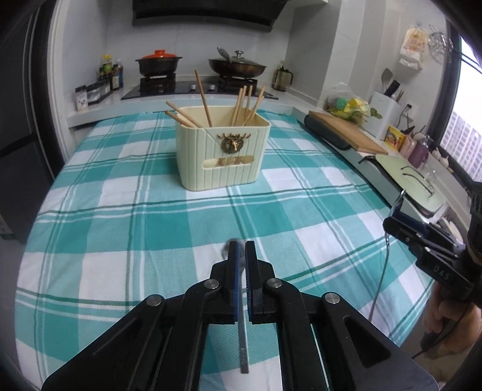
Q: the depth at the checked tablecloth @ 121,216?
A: 0.268 meters
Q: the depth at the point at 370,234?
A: 0.320 meters
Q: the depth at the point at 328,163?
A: 0.507 meters
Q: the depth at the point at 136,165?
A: 0.376 meters
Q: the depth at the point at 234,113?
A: 0.378 meters
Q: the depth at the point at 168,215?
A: 0.290 meters
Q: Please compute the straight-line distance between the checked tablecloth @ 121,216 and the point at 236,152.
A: 0.228 meters
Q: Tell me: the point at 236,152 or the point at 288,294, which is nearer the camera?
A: the point at 288,294
